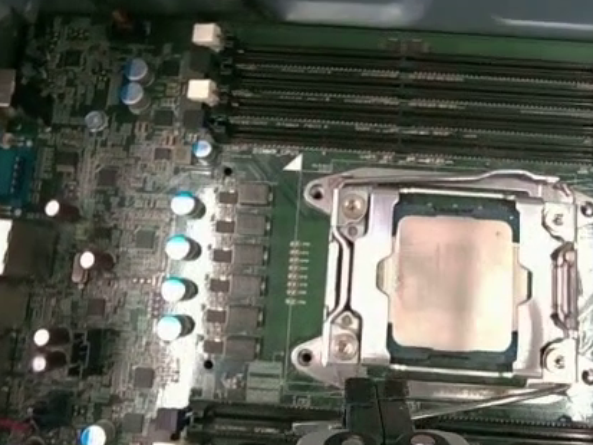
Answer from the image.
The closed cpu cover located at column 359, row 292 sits 0.19 metres from the camera.
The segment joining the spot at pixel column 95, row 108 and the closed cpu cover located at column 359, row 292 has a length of 0.12 metres.
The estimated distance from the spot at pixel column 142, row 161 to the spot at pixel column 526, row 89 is 0.14 metres.
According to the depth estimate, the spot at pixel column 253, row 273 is 0.20 metres from the camera.
